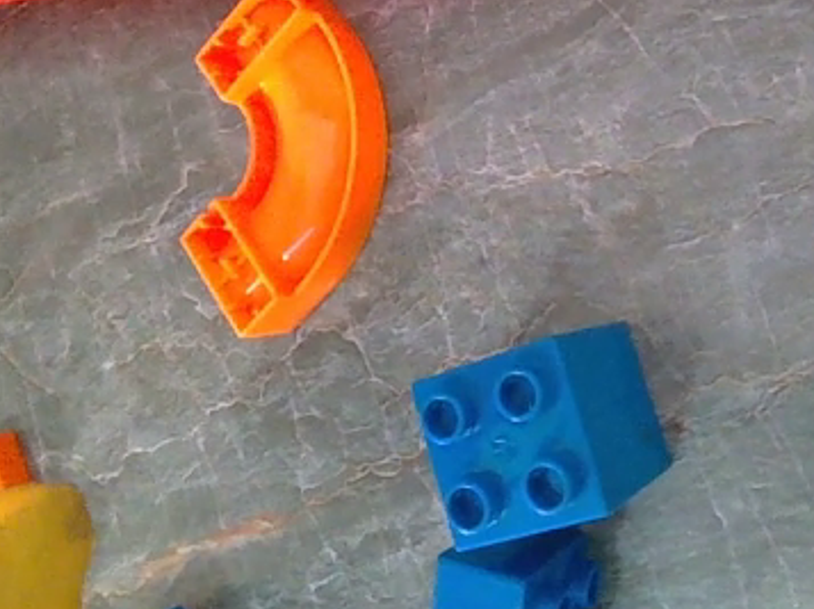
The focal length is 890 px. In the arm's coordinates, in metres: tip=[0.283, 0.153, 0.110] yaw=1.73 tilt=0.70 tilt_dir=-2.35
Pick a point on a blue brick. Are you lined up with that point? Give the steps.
Blue brick: pixel (541, 434)
Spot straight below the gripper: (754, 409)
Gap right in the image ~ -0.027 m
Gap up in the image ~ -0.001 m
Image right, in the arm's axes = (cos(yaw), sin(yaw)) = (cos(1.73), sin(1.73)) = (-0.159, 0.987)
Image up, in the arm's axes = (-sin(yaw), cos(yaw)) = (-0.987, -0.159)
Move = gap right * image right + gap up * image up = -0.027 * (-0.159, 0.987) + (-0.001) * (-0.987, -0.159) = (0.005, -0.026) m
New position = tip + move = (0.283, 0.153) + (0.005, -0.026) = (0.288, 0.127) m
Distance to move = sqrt(0.005**2 + (-0.026)**2) = 0.026 m
Lined up (within 0.02 m)? 0.026 >= 0.02, so no
